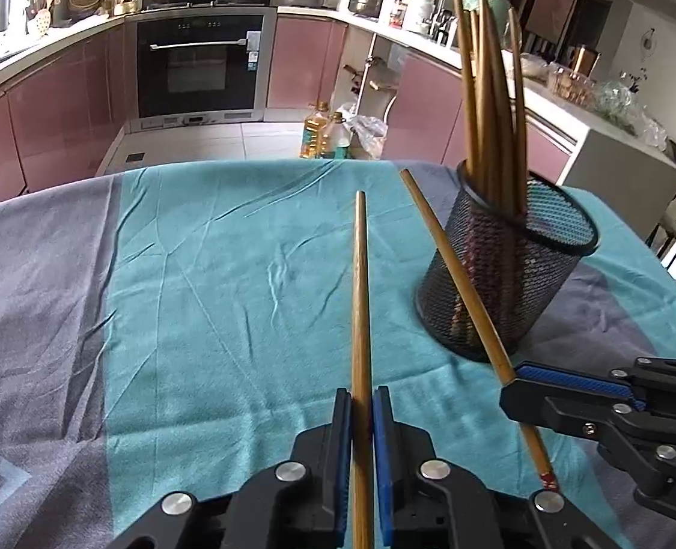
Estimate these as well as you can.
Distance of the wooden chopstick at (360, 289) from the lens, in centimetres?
Around 15.1 cm.
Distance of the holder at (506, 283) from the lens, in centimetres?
Around 17.0 cm.
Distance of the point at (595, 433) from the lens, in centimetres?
Around 9.5 cm.
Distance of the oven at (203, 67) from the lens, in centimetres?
Around 182.8 cm.
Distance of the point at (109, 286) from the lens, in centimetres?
Around 20.1 cm.
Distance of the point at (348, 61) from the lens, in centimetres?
Around 174.5 cm.
